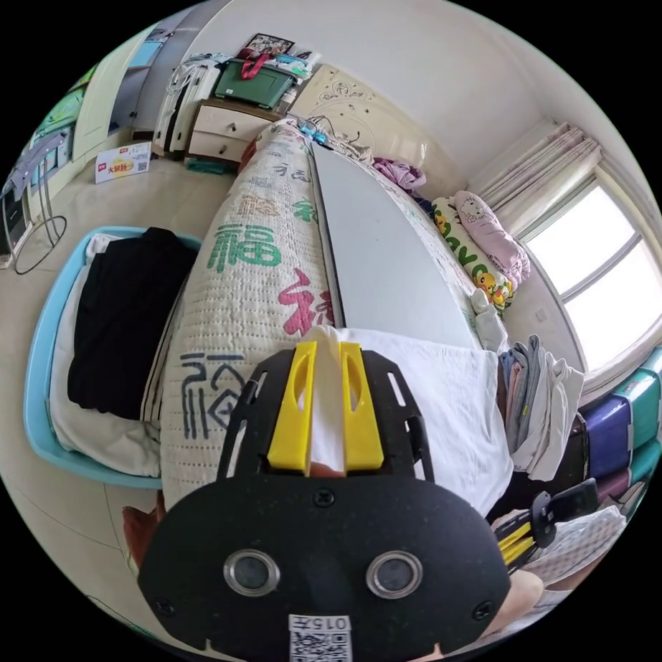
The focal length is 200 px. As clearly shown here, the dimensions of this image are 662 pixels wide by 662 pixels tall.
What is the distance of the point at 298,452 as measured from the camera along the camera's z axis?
61mm

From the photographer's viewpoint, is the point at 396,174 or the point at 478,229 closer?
the point at 478,229

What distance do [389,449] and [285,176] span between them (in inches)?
22.74

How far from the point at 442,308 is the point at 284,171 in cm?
53.1

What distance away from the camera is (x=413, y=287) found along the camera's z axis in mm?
386

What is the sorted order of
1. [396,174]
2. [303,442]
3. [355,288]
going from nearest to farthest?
[303,442]
[355,288]
[396,174]

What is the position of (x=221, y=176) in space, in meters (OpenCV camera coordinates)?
(-0.720, -1.037, 0.993)

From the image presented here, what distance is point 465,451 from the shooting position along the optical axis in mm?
236

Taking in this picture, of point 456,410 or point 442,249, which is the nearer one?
point 456,410

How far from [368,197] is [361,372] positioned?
705 millimetres

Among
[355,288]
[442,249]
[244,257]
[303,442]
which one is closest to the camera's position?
[303,442]

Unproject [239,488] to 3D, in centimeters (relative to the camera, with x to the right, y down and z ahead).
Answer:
(-2.6, 4.5, 4.4)

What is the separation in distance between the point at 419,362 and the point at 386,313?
0.275 feet

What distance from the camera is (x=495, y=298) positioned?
3.662ft

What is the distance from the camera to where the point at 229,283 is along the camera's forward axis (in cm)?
19.2

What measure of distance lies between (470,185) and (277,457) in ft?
9.237

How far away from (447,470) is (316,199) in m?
0.550

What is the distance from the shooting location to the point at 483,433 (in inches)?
11.63

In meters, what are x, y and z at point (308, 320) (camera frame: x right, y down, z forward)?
(-0.024, -0.012, 0.220)

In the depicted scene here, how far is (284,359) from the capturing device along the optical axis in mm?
103

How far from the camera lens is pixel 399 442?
0.210 ft

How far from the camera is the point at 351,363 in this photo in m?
0.103

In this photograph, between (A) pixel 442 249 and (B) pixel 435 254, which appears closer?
(B) pixel 435 254
